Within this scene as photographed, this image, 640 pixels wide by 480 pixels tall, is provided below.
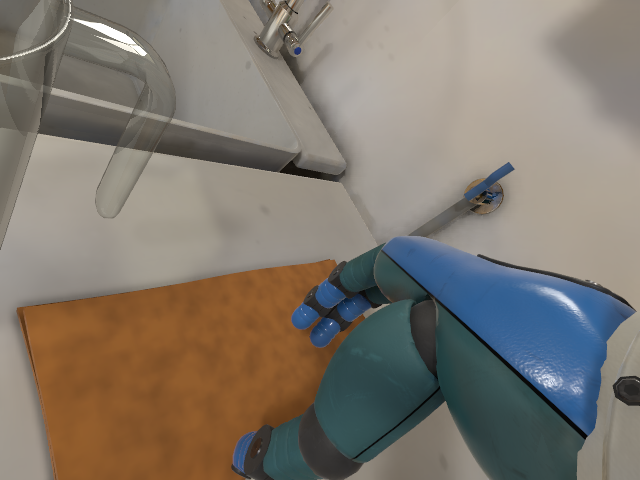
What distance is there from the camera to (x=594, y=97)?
1.141 feet

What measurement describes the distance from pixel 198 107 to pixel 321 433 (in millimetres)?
652

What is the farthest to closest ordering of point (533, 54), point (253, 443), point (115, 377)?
point (533, 54) → point (115, 377) → point (253, 443)

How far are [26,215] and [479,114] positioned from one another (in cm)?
48.8

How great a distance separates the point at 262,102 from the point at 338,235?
10.42 inches

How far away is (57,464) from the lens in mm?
132

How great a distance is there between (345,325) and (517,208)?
33.2 centimetres

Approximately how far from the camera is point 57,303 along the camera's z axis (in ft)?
0.531

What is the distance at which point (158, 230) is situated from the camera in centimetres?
23.7

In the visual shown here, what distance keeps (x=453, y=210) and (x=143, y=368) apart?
1.279 ft

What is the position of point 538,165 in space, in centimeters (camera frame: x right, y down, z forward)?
(27.4, -9.3, 38.3)

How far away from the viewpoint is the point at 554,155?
0.373 meters

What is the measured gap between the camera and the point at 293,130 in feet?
1.537

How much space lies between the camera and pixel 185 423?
0.564ft

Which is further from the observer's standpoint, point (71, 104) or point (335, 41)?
point (335, 41)

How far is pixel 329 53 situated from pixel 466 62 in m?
0.257

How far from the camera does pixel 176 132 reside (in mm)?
310

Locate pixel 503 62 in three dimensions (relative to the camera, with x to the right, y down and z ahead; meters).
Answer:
(0.240, -0.233, 0.401)

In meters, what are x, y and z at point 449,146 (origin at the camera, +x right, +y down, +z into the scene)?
(0.190, -0.137, 0.448)

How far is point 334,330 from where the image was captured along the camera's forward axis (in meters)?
0.192

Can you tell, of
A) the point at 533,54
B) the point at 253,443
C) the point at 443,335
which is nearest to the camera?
the point at 443,335

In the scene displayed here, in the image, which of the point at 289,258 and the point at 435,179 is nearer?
the point at 289,258

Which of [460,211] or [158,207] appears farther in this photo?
[460,211]
